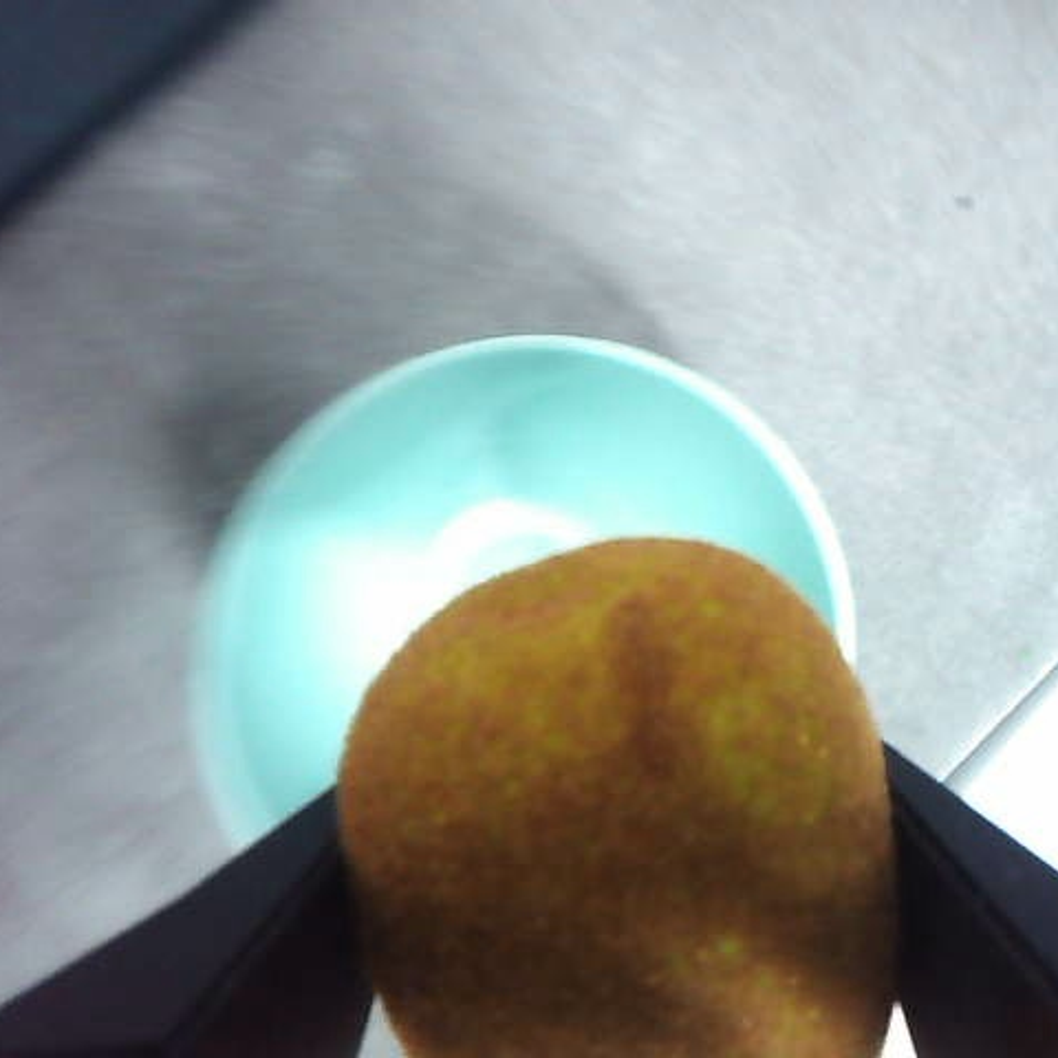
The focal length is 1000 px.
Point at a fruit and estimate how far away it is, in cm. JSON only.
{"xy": [616, 836], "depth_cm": 8.2}
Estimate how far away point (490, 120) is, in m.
0.24
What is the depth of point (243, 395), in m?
0.23
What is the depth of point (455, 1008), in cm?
8.3
